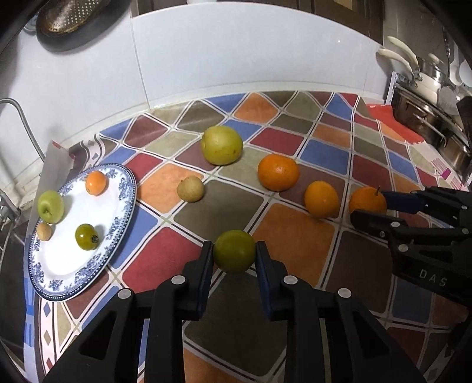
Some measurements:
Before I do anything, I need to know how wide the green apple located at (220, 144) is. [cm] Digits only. 5
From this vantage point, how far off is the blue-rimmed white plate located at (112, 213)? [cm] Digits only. 17
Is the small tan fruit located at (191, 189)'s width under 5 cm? Yes.
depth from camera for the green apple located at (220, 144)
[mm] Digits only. 196
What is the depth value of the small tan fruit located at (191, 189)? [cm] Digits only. 17
